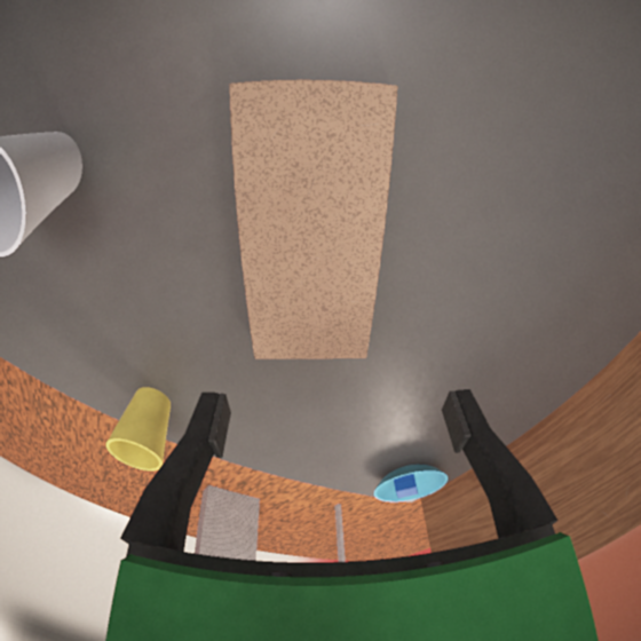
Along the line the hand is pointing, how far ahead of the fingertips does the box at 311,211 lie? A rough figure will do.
13 cm
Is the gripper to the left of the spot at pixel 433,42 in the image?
yep
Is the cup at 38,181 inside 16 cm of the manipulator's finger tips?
nope
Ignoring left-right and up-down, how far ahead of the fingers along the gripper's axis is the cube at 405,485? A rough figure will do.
13 cm
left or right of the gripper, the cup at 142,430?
left
